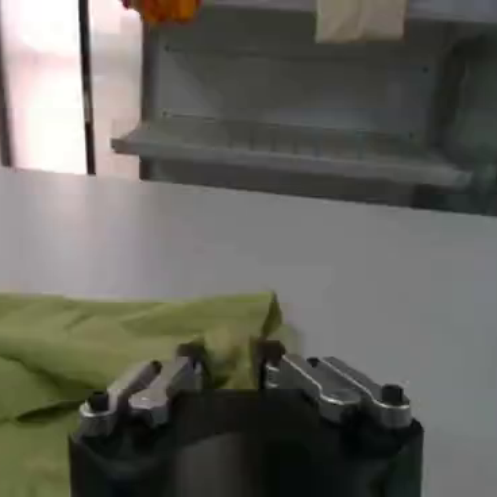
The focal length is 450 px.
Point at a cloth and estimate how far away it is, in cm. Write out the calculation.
Pixel: (369, 26)
Edge pixels: (316, 21), (404, 21)
Size in the image = 404 - 316 = 88 px
Actual size ≈ 18.9 cm
Distance from the camera = focal length × actual size / size in the image = 450 × 18.9 / 88 = 96.6 cm
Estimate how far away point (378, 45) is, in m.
1.309
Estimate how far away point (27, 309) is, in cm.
31.3
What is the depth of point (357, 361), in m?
0.294
